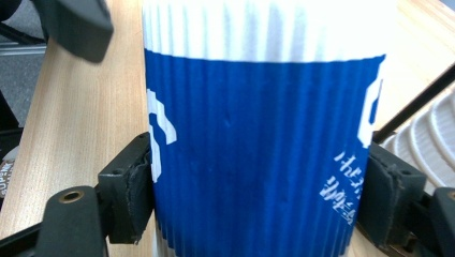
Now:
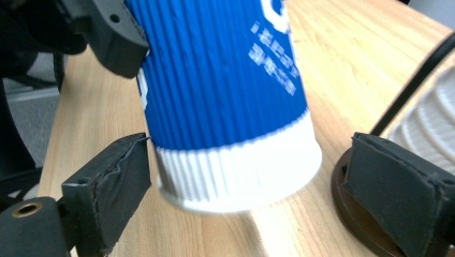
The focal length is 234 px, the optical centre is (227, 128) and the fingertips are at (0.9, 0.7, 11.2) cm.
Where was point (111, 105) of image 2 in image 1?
[104, 65]
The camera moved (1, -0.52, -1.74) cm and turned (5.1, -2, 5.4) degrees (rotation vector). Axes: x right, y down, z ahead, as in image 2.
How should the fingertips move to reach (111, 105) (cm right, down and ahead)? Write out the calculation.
Same point in image 1: (104, 65)
Lens distortion: small
Without the rotation = (104, 65) rotated by (-5.1, 2, -5.4) degrees = (112, 99)
Disparity in y = 99 - 105 = -6 px, too small to triangulate
Estimated depth ≈ 25.4 cm
Right of the camera = (x - centre x) × depth / focal length = (111 - 227) × 25.4 / 234 = -12.6 cm
Down from the camera = (y - centre y) × depth / focal length = (105 - 128) × 25.4 / 234 = -2.5 cm
From the fingertips = (right, down, depth) - fingertips = (-12.6, -2.5, 25.4) - (0.9, 0.7, 11.2) = (-13.5, -3.2, 14.2) cm
Between the fingers? no
